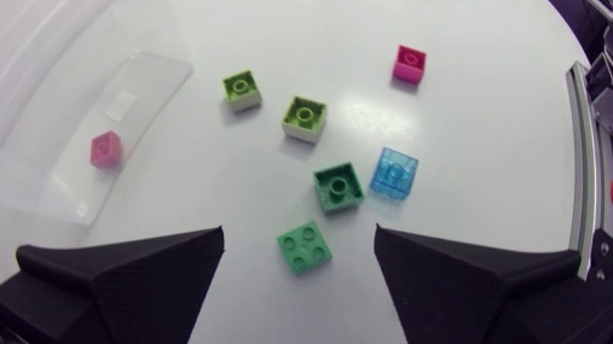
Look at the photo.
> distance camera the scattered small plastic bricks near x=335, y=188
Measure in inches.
Approx. 9 in
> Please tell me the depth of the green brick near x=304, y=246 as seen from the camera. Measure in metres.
Approx. 0.19 m
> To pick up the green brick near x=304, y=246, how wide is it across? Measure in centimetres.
Approx. 3 cm
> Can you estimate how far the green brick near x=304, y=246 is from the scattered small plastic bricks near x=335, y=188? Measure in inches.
Approx. 2 in
